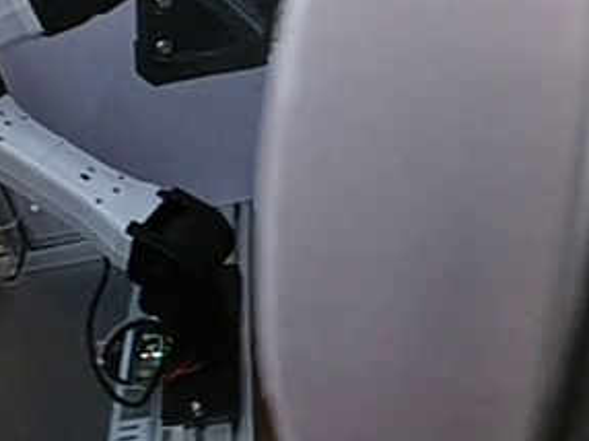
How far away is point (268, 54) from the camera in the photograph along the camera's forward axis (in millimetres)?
270

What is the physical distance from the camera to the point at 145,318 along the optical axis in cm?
69.0

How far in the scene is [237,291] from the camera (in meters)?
0.690

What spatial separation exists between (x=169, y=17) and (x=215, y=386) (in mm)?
381

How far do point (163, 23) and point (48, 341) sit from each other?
0.492 metres

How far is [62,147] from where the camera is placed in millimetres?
575

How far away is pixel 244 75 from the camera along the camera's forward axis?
0.745 metres

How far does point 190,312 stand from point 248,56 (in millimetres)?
357

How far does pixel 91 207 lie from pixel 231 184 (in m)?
0.286

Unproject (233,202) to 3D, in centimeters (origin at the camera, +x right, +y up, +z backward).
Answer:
(-7.3, 2.1, -83.7)

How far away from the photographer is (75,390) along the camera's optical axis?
24.83 inches

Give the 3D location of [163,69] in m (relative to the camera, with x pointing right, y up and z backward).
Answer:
(-0.058, 0.066, -0.301)

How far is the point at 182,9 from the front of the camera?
11.51 inches

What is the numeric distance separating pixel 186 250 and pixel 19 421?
0.810 ft

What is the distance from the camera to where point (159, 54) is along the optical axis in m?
0.300

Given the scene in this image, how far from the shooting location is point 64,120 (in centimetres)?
76.2

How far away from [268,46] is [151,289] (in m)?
0.343

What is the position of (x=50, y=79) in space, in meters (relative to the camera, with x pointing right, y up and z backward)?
(-0.273, 0.150, -0.735)
